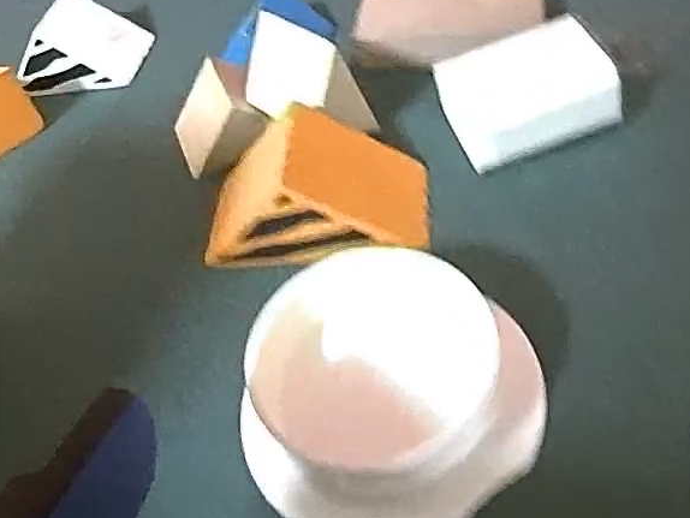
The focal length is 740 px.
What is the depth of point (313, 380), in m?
0.139
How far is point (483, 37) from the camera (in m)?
0.223
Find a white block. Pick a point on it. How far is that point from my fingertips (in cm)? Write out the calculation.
Where the fingertips would meet: pixel (427, 394), depth ≈ 12.9 cm
White block: pixel (536, 90), depth ≈ 18.8 cm
Ahead = object depth - fingertip depth = 18.8 - 12.9 = 5.9 cm
Right of the fingertips ≈ 2.9 cm
Down from the fingertips ≈ -6.2 cm
Distance = √(ahead² + right² + down²) = √(5.9² + 2.9² + (-6.2)²) = 9.0 cm
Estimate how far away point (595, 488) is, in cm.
13.6
